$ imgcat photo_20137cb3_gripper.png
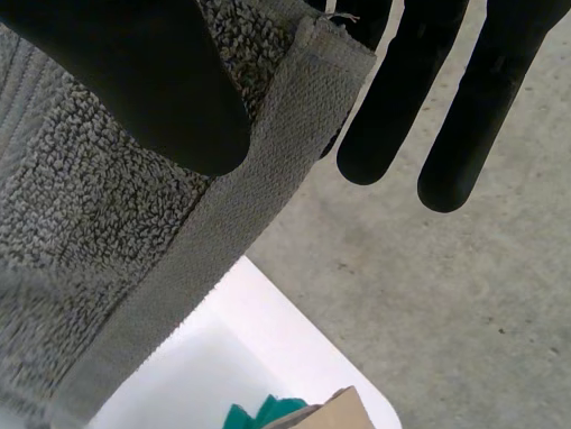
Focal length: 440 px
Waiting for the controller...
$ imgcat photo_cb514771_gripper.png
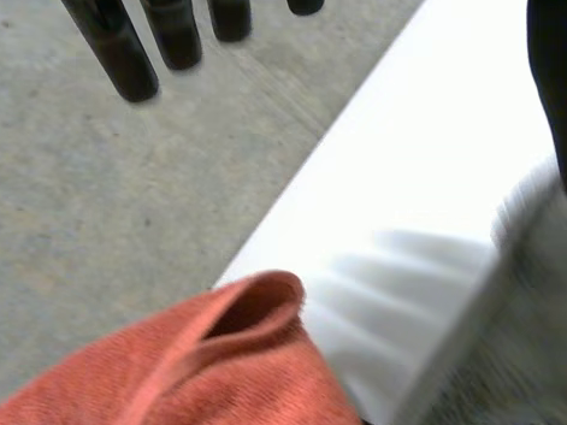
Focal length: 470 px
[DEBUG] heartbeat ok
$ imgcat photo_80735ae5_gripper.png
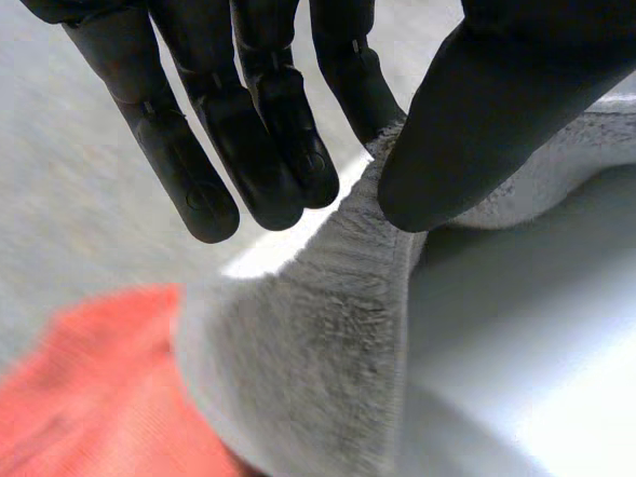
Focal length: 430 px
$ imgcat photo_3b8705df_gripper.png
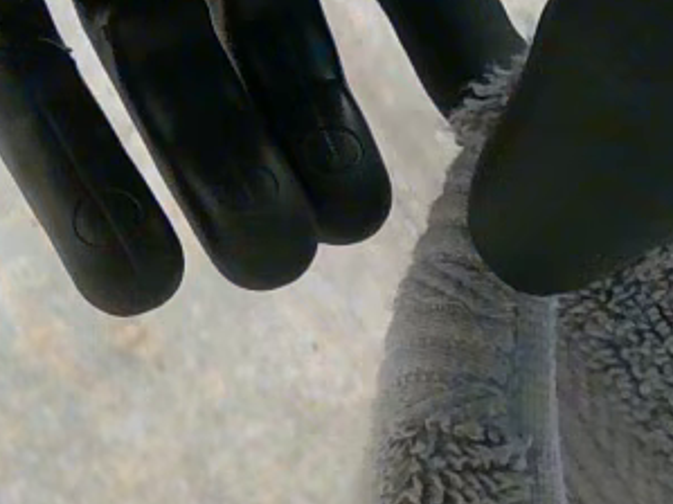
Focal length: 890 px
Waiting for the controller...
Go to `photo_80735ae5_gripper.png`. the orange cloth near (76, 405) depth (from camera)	26.9cm
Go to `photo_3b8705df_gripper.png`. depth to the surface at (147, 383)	68.9cm
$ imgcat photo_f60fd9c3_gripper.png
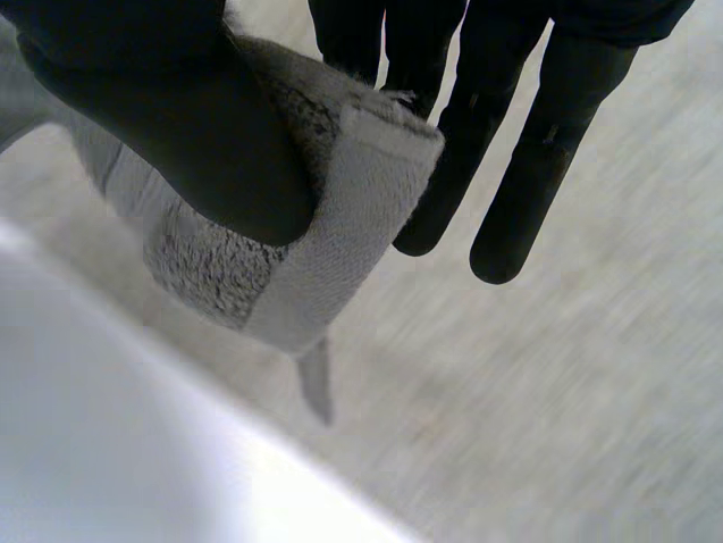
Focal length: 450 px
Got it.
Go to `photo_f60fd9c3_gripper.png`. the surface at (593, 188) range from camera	49.6cm
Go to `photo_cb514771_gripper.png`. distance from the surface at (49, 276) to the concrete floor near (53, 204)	7.2cm
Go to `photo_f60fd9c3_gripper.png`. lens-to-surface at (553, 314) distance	50.0cm
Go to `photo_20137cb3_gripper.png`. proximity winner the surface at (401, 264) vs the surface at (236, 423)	the surface at (236, 423)
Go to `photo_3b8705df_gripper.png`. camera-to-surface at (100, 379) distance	68.3cm
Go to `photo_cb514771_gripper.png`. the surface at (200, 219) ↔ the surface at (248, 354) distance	34.5cm
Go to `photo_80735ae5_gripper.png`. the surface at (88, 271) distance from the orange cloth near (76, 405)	32.5cm
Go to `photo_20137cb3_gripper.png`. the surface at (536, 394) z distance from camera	63.7cm
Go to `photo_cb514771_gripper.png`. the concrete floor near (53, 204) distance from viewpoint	48.0cm
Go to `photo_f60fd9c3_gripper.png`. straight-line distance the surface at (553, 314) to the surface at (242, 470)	37.6cm
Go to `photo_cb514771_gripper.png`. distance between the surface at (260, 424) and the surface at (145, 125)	39.3cm
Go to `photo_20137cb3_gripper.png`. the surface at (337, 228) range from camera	69.8cm
